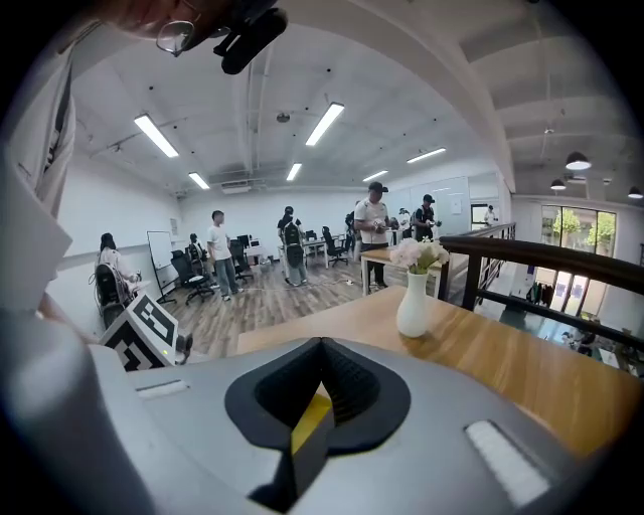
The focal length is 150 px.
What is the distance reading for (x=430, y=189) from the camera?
4051mm

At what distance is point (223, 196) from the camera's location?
4478mm

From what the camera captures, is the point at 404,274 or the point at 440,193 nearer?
the point at 404,274

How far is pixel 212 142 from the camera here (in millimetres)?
2436

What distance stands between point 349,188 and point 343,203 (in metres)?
0.656

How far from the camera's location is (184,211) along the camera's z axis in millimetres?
4076

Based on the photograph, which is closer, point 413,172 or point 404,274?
point 404,274

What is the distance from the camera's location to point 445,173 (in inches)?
137.49

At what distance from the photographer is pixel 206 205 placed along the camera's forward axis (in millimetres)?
4333

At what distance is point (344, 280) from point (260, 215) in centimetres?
377.7

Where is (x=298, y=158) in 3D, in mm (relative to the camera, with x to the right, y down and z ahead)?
(-775, -3213, 4314)

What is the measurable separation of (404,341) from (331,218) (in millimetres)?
5737

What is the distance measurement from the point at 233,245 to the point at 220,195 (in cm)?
249.5

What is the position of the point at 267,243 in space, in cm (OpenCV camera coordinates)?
(-199.7, -53.3, 527.5)

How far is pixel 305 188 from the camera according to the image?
17.068 ft

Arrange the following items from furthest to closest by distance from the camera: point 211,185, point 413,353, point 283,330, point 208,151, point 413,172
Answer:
point 413,172, point 211,185, point 208,151, point 283,330, point 413,353

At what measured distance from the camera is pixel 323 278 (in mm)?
3428

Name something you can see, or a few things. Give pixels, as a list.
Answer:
- dark railing (523, 246)
